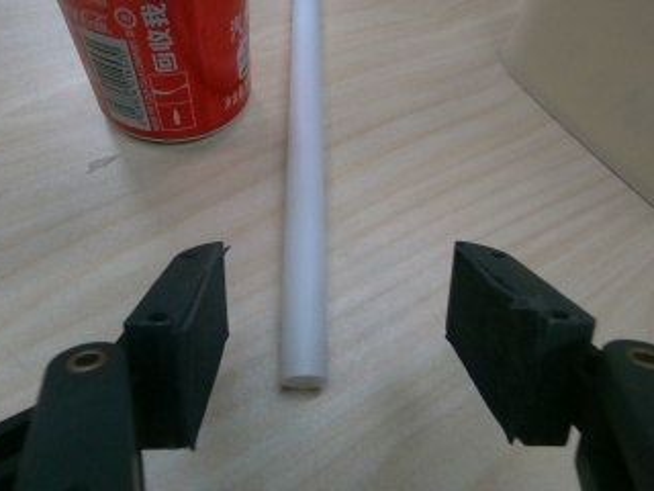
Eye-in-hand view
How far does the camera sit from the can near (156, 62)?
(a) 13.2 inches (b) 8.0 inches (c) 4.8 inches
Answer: c
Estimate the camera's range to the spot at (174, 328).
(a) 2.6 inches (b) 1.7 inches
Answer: a
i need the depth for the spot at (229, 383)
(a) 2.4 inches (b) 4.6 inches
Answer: b
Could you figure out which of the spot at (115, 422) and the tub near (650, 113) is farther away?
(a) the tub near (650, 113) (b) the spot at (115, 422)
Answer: a
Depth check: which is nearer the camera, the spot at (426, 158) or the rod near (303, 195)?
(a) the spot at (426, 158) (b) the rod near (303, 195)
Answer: b
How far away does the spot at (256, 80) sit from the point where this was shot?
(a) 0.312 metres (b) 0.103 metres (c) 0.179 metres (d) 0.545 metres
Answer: c
